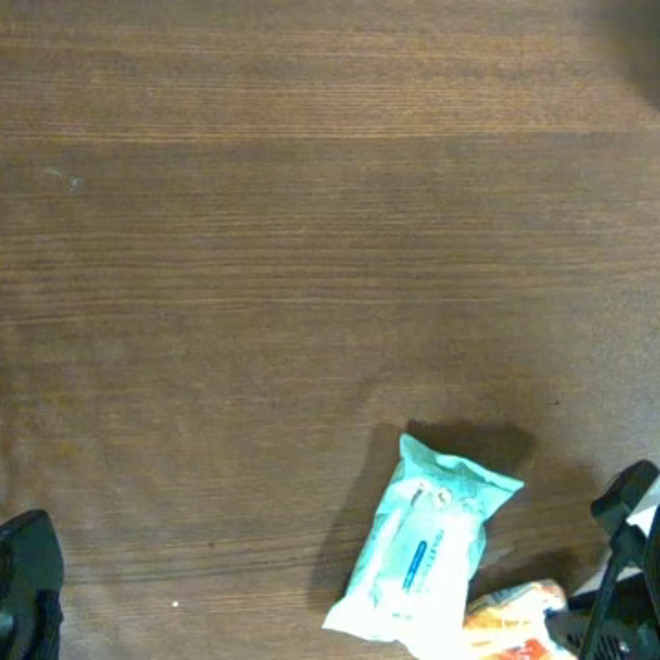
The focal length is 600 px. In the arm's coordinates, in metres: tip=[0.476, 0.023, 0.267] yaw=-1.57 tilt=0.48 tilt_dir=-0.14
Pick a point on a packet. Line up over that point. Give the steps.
Packet: at (402, 604)
Where the gripper would land: (321, 391)
Error right in the image ≈ 0.048 m
Error up in the image ≈ -0.122 m
Image right, in the arm's axes = (cos(yaw), sin(yaw)) = (cos(-1.57), sin(-1.57)) = (0.001, -1.000)
Image up, in the arm's axes = (-sin(yaw), cos(yaw)) = (1.000, 0.001)
Move = error right · image right + error up · image up = 0.048 · (0.001, -1.000) + (-0.122) · (1.000, 0.001) = (-0.122, -0.048) m
Target = tip + move = (0.476, 0.023) + (-0.122, -0.048) = (0.354, -0.025) m
Distance to move = √((-0.122)² + (-0.048)²) = 0.131 m
Lined up to begin with (within 0.02 m)? 0.131 ≥ 0.02, so no
